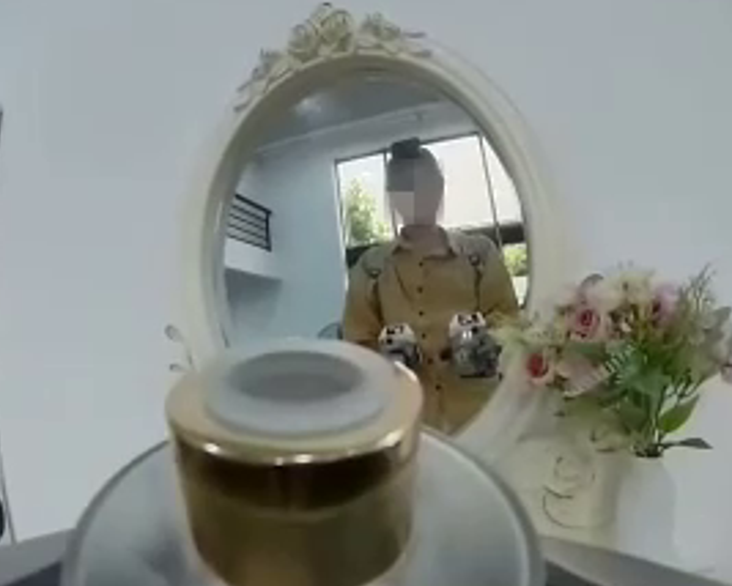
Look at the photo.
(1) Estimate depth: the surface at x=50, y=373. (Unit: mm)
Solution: Its depth is about 703 millimetres.
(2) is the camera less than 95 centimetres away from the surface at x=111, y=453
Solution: Yes.
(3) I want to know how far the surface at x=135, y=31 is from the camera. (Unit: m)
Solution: It's about 0.712 metres away.
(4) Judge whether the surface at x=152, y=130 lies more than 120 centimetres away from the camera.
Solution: No.
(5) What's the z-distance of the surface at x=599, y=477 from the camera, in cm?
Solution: 42.6 centimetres, roughly.
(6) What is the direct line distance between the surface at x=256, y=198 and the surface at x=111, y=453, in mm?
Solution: 528 millimetres
